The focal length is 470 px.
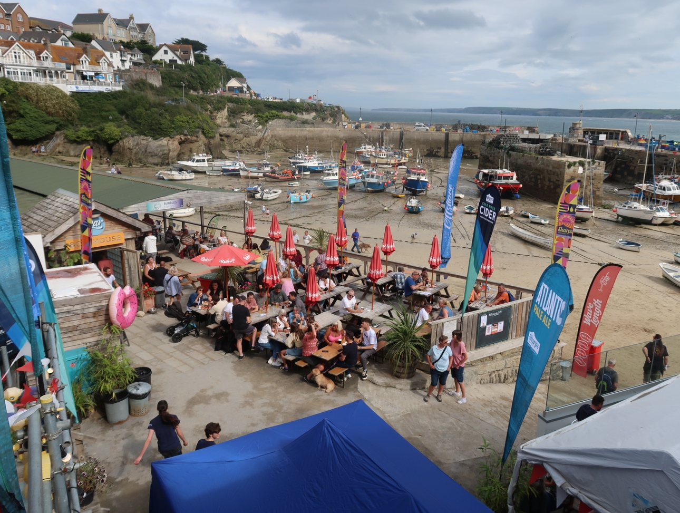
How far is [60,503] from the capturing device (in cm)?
271

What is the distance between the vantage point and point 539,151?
2031 inches

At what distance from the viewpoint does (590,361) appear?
20.2ft

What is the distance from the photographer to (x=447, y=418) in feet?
25.3

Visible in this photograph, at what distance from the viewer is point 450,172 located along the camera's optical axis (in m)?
12.8

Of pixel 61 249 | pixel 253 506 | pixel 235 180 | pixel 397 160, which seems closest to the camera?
pixel 253 506

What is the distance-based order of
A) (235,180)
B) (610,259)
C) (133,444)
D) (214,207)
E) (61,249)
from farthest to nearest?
(235,180) → (214,207) → (610,259) → (61,249) → (133,444)

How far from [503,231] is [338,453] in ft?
90.8

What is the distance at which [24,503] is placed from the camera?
2.77 meters

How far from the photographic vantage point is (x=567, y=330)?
13.5 metres

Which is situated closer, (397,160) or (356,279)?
(356,279)

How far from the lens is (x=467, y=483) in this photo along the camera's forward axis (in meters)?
6.14

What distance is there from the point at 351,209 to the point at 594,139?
42512 mm

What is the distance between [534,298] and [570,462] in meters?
1.88

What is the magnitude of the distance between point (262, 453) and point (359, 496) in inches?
45.8

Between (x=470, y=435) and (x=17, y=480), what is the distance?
641 cm

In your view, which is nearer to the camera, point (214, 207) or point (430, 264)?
point (430, 264)

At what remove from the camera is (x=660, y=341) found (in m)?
6.35

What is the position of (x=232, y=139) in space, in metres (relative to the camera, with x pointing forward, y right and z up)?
(73.81, -16.86, 18.31)

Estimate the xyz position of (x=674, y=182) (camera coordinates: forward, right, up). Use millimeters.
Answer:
(43188, 30663, 6803)

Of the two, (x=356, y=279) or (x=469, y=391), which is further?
(x=356, y=279)

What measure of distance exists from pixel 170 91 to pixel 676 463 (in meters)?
83.7

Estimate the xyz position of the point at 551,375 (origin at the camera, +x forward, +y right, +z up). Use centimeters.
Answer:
(609, 273, -153)
